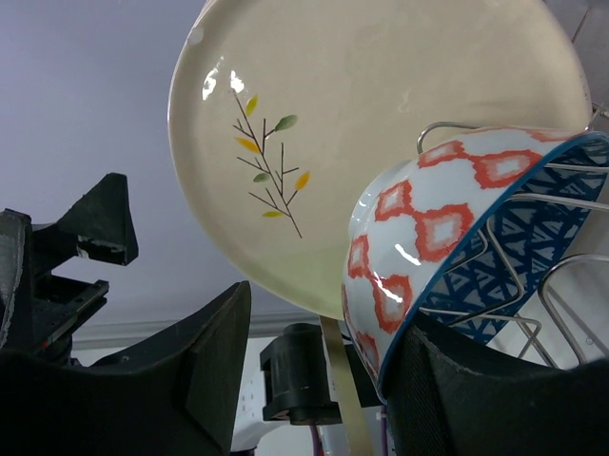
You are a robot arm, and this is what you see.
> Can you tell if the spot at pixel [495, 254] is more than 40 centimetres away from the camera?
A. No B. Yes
A.
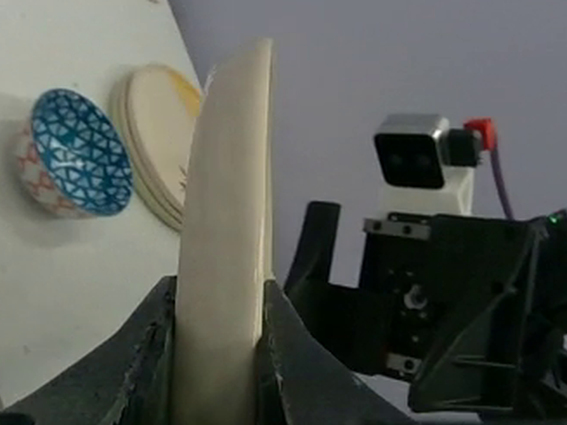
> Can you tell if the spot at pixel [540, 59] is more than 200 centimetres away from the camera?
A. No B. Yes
A.
